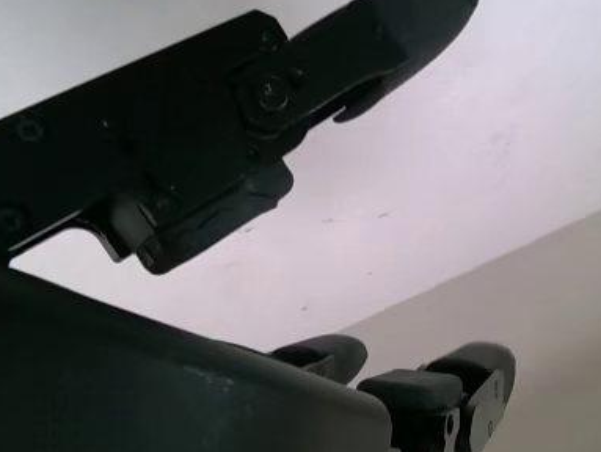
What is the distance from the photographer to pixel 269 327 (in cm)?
60.6

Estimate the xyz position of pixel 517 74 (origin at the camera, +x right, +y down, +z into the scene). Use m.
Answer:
(0.151, -0.105, 0.421)

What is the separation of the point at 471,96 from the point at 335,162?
0.10 metres

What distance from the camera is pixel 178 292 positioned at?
0.50 m

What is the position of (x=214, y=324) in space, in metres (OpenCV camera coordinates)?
(-0.077, 0.089, 0.561)

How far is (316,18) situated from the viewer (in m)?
0.32

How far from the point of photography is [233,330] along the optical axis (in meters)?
0.58

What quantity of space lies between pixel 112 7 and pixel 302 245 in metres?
0.25

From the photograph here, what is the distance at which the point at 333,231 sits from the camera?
0.49 metres

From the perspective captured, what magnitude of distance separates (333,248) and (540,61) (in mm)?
218

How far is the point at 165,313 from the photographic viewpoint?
517 millimetres

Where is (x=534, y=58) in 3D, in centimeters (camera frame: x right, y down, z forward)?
(16.0, -11.4, 41.3)

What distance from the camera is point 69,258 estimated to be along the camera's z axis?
42.2 cm

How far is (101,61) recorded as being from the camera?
1.012 feet

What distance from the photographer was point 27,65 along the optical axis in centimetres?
29.5
